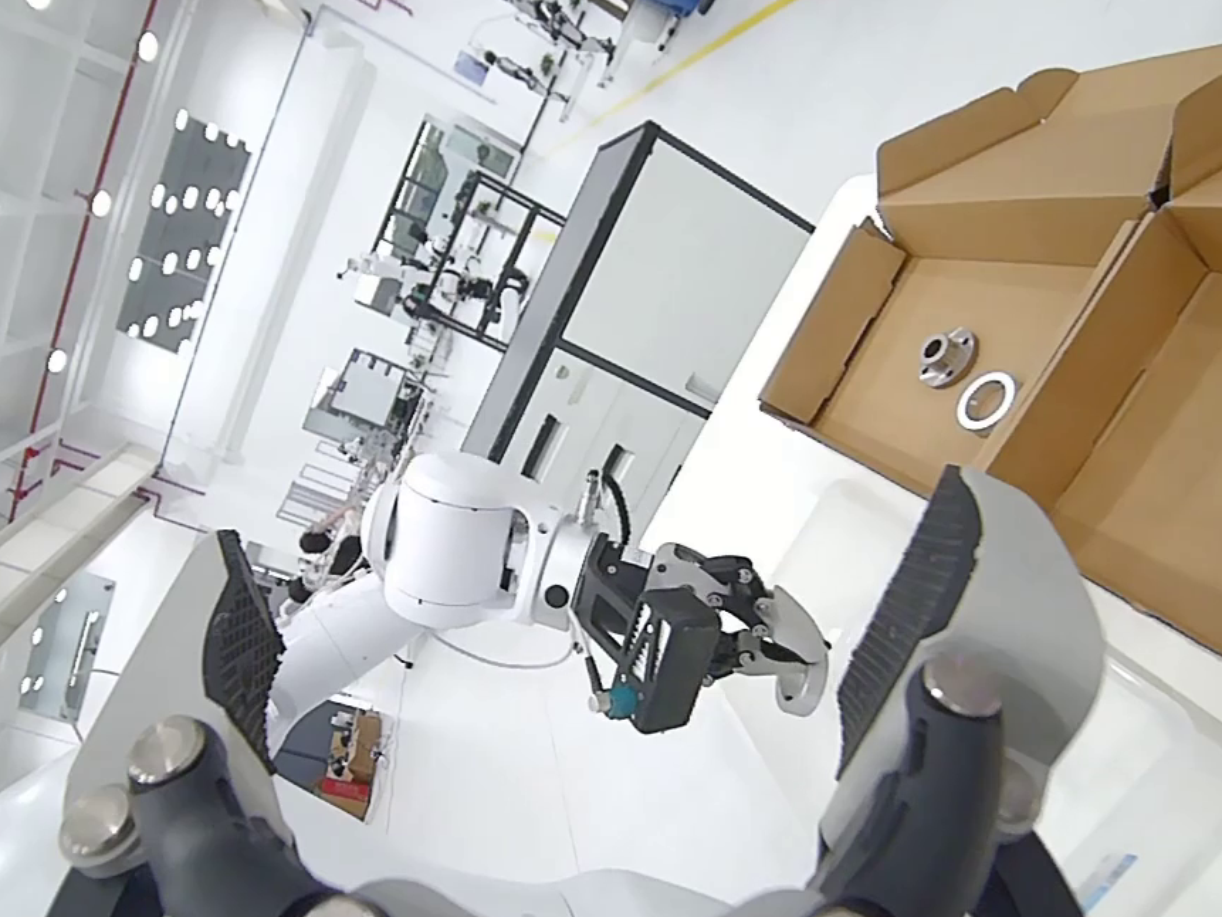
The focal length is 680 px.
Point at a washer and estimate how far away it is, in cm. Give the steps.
Pixel: (984, 379)
Opposite edges: (960, 425), (1010, 375)
Size in pixels = √((1010 - 960)² + (425 - 375)²) = 71 px
Physical size ≈ 5.3 cm
Depth = focal length · physical size / size in pixels = 680 · 5.3 / 71 = 50.8 cm
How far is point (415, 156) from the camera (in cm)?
548.0
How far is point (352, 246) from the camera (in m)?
5.621
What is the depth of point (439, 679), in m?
5.040
